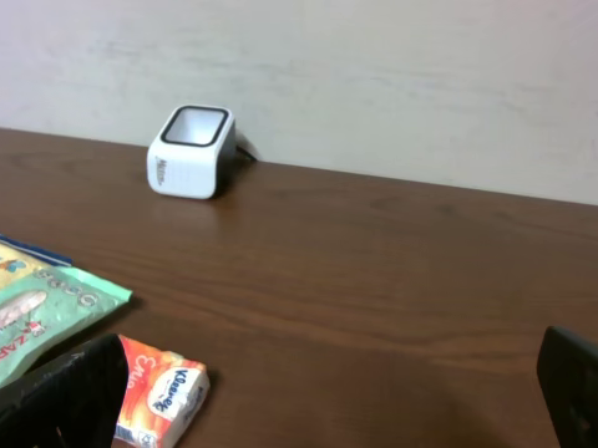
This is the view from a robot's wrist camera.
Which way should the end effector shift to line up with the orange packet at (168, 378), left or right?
left

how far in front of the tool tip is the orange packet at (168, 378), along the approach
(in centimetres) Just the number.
11.4

